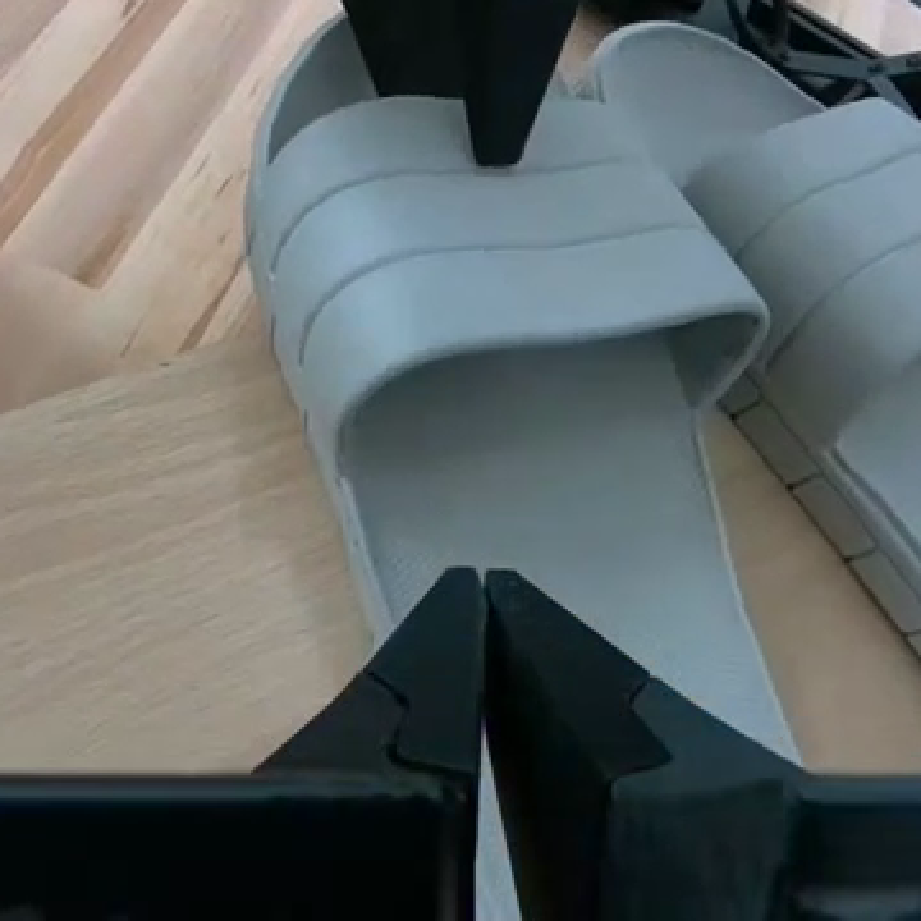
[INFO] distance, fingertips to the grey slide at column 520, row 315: 66 mm
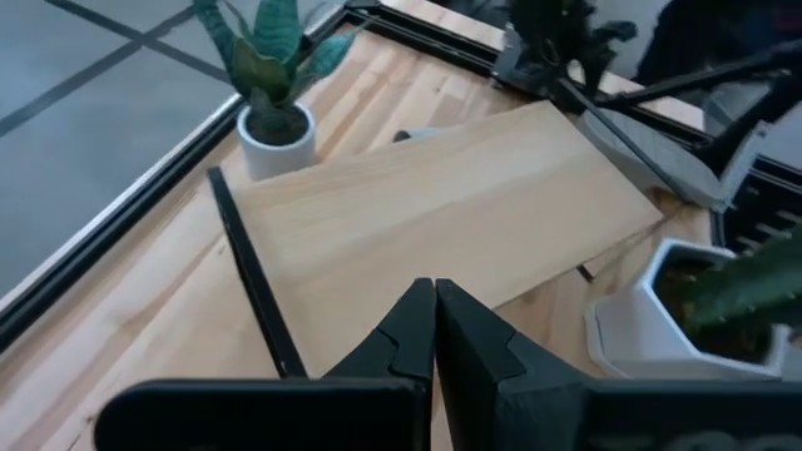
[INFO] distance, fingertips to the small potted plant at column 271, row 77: 369 mm
